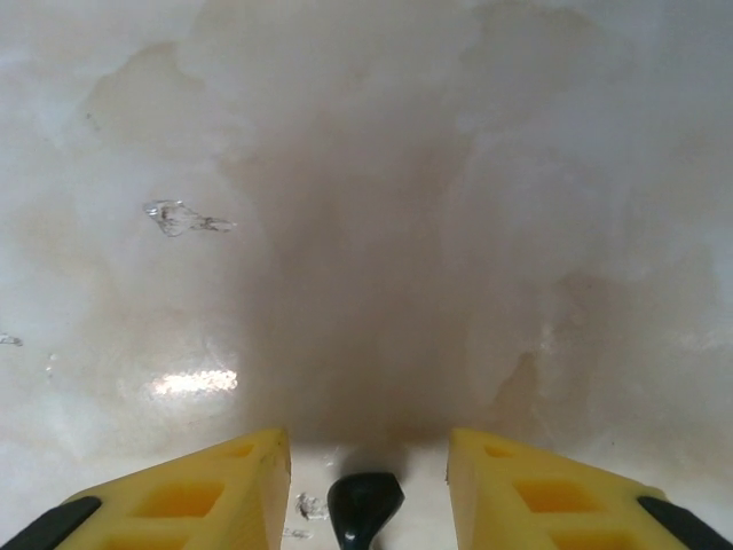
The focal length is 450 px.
**Please report the distance between the lens and the black earbud at pixel (364, 510). (in millimeters)**
I'd say 93 mm.

**camera to the point at (247, 185) distance pls
(in millimeters)**
I'd say 84 mm.

**Camera distance of the point at (629, 191) (millimeters)?**
It's roughly 80 mm from the lens.

**Camera-to-point at (136, 384) range (millimeters)?**
Close to 98 mm.

**Report the depth value at the point at (8, 300). (in millimeters)**
Depth: 94 mm.

**what depth is the point at (83, 244) at
(in millimeters)**
Depth: 89 mm.

**From this vantage point, how far off is the point at (711, 285) (millimeters)?**
I'd estimate 84 mm.

**What's the as-the-crow-flies distance from the point at (711, 285) to the black earbud at pixel (364, 510) (millimeters)?**
Straight line: 81 mm.

